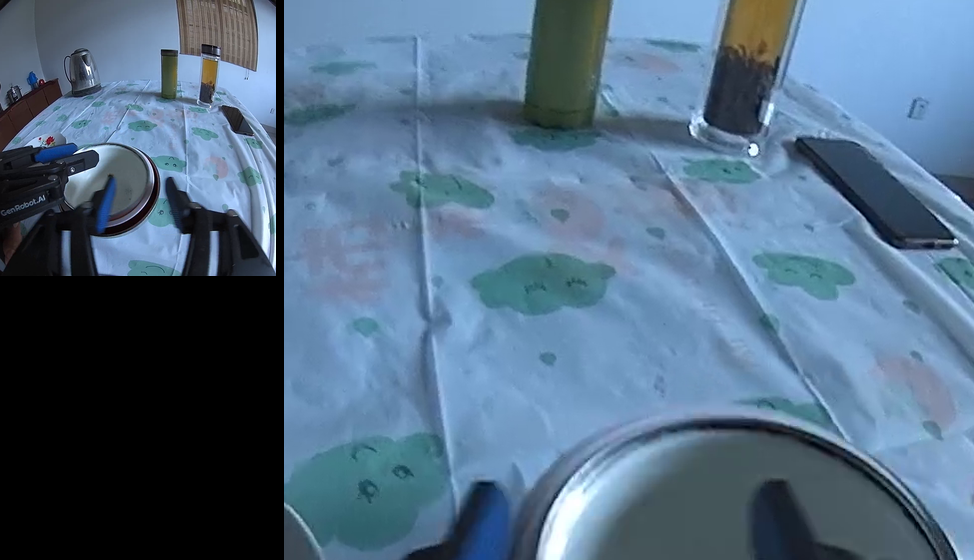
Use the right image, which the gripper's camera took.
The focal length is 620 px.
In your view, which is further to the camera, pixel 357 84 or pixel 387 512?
pixel 357 84

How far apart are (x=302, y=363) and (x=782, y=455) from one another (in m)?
0.202

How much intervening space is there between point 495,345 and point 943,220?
1.288 feet

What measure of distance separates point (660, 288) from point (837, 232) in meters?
0.164

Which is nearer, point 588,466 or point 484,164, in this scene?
point 588,466

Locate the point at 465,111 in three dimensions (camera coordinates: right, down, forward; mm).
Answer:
(-131, -138, 469)

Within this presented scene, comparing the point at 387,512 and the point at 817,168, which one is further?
the point at 817,168

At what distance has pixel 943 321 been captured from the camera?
1.141ft

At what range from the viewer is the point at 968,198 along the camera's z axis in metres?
2.686

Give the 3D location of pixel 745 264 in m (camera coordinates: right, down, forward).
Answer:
(0.067, -0.009, 0.351)

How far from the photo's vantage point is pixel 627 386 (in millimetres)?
263

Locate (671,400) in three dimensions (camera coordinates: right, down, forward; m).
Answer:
(0.019, 0.052, 0.260)

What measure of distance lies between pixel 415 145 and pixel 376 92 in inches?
4.81

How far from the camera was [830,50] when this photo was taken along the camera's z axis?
204.5 cm

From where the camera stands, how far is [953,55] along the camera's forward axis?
2.186m

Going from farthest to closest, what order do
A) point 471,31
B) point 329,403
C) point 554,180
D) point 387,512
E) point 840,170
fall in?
point 471,31
point 840,170
point 554,180
point 329,403
point 387,512

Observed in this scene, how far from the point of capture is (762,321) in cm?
31.3

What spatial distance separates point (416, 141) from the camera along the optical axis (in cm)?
41.5

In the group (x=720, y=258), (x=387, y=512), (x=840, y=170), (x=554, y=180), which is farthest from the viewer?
(x=840, y=170)

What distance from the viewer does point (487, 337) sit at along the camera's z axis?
270 millimetres

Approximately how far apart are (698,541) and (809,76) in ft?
7.242

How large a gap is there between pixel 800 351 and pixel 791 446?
5.97 inches

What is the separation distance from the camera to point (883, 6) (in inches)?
77.94
